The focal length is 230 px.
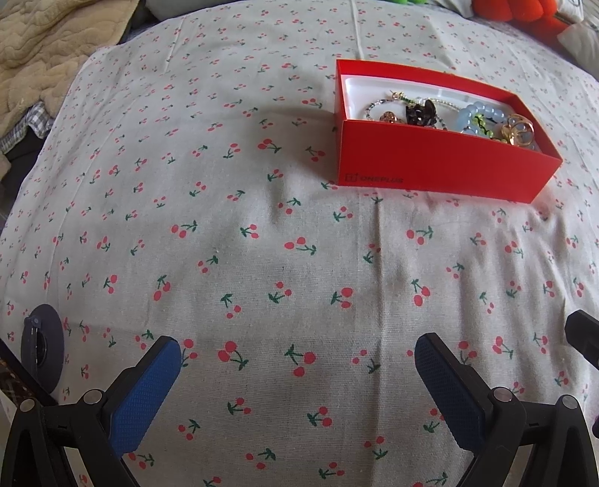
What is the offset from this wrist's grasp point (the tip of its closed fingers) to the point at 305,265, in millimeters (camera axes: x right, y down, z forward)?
(4, -27, 32)

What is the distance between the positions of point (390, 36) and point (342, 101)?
28.9 centimetres

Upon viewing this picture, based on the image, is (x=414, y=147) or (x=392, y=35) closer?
(x=414, y=147)

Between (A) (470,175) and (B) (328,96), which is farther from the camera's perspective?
(B) (328,96)

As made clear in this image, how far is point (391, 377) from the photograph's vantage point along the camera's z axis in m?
0.125

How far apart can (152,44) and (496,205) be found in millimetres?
585

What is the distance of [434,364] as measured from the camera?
89 mm

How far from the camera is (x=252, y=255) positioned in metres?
0.166

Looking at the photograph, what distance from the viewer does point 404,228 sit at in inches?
6.74

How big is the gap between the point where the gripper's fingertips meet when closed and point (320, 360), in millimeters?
23

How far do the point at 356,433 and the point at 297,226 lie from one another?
4.94 inches

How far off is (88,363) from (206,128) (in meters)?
0.220

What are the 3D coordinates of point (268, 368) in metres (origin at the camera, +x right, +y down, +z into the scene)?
(-0.016, 0.060, 0.133)

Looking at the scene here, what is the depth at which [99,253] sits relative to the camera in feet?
0.588

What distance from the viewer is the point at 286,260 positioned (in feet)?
0.538

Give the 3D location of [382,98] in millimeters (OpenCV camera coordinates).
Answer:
(65, -121, 187)

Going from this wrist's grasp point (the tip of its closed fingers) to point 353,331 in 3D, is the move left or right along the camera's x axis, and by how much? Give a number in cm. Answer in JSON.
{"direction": "right", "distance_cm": 2.9}

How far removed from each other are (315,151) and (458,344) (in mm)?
170

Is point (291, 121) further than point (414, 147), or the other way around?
point (291, 121)

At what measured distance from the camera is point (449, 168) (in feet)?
0.537

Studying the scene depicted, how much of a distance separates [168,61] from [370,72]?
36.1 cm

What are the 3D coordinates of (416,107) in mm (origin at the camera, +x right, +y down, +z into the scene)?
(83, -102, 163)

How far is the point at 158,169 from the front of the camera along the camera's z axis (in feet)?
0.688

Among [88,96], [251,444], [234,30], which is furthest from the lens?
[88,96]

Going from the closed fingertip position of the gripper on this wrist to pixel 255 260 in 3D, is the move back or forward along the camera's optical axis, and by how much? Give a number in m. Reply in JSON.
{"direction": "forward", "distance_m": 0.034}

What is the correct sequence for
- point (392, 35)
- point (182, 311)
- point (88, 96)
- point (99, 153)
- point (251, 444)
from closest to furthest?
point (251, 444)
point (182, 311)
point (99, 153)
point (392, 35)
point (88, 96)

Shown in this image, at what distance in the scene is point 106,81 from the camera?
373 millimetres
